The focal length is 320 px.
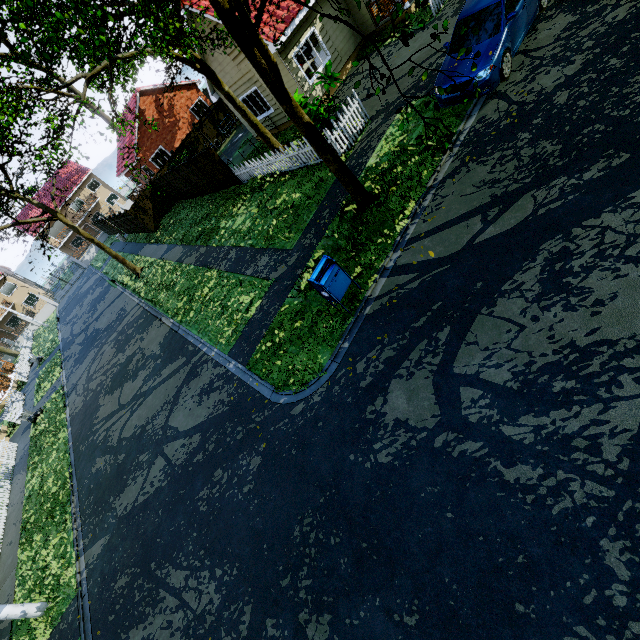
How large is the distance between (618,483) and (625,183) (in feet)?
15.0

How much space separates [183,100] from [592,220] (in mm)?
39327

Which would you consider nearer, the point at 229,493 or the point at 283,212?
the point at 229,493

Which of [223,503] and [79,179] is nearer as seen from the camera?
[223,503]

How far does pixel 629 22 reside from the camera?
22.2 feet

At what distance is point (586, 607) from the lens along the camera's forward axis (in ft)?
10.6

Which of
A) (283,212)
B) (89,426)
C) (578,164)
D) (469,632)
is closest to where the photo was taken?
(469,632)

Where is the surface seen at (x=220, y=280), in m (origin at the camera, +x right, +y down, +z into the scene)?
(-4.07, -1.62, 13.09)

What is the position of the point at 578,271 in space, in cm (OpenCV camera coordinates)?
(394, -74, 488)

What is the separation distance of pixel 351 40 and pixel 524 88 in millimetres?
12247

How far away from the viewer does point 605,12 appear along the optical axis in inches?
291

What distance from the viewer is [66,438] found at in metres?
14.9

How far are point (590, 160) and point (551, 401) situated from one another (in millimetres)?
4533

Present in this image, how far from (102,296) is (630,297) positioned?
3236 cm

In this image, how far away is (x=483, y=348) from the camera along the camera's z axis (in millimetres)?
5180

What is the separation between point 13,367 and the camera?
108 feet

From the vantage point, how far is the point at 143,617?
6680mm

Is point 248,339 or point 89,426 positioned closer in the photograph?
point 248,339

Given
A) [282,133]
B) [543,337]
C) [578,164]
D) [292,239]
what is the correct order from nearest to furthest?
[543,337] < [578,164] < [292,239] < [282,133]

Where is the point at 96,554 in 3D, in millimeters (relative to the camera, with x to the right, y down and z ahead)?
(-6188, 6492, 8859)

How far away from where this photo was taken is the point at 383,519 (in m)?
4.80

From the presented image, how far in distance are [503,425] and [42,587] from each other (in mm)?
13672

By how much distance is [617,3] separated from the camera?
729 centimetres
